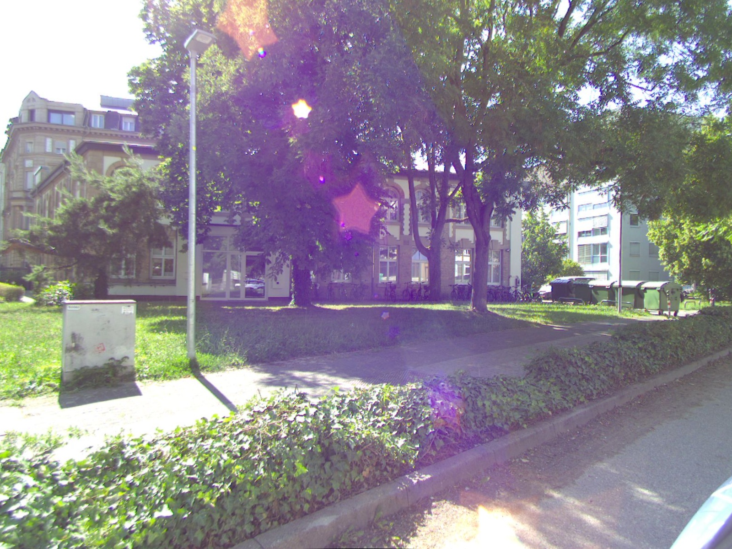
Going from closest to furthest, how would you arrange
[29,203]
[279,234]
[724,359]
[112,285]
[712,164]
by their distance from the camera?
[724,359] < [712,164] < [279,234] < [112,285] < [29,203]

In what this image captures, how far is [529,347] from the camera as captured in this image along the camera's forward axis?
8.60 meters

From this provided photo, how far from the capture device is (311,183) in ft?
34.0

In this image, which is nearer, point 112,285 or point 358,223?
point 358,223

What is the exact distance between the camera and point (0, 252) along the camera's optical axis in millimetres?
15868

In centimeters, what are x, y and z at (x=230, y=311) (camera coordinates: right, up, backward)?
(-464, -123, -1560)

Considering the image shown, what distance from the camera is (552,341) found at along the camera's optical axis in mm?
9430

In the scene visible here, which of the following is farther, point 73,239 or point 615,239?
point 615,239

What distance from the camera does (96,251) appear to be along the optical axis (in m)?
17.4

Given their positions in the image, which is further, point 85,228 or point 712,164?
point 85,228

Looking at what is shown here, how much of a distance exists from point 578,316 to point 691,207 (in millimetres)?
6128

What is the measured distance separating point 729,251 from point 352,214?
30.7 m

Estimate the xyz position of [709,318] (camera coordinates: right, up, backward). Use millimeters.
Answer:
(7287, -891, -9695)

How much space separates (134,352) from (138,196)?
12.0 meters

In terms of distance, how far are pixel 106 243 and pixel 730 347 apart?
19.6m

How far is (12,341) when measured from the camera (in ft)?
25.0

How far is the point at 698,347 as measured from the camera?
8265 millimetres

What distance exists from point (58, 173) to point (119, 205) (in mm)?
16084

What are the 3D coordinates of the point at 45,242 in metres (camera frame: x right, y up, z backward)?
(-11.56, 1.12, -16.27)

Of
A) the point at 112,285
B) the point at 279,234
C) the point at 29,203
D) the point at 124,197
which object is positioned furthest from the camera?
the point at 29,203

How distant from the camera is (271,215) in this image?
485 inches

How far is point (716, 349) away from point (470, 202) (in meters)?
6.42

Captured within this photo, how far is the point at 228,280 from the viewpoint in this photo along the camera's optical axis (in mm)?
23162
